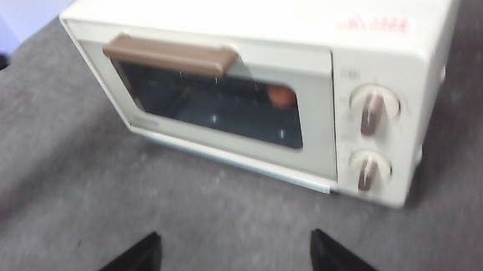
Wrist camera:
Q1. If the photo is trimmed a little at a time from the top, which of the oven located at (277, 53) or the egg located at (282, 96) gets cut off first?
A1. the oven

Q2. To get farther from the egg located at (282, 96), which way should the gripper slide sideways in the camera's view, right or left?
A2. left

